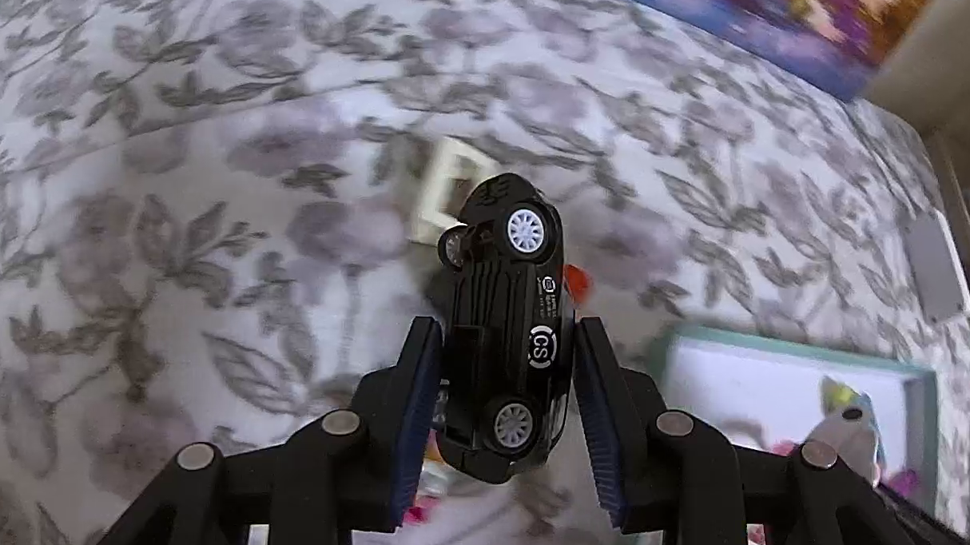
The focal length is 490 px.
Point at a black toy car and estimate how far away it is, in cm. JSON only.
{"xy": [507, 339], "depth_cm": 10.0}
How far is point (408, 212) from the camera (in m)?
0.264
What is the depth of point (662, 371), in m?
0.228
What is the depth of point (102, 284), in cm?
19.6
